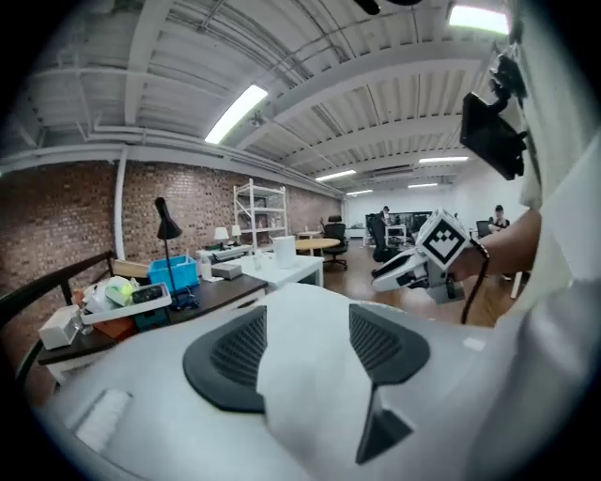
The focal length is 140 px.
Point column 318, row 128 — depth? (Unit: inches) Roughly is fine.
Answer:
96in
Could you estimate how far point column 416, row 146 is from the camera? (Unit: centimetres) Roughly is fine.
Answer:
284cm
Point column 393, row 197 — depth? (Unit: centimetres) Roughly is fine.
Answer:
497cm
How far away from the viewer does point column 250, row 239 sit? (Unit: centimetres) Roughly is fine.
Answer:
314cm
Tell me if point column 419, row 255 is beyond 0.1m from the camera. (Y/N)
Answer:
Y
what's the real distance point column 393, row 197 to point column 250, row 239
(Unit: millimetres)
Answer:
5365mm
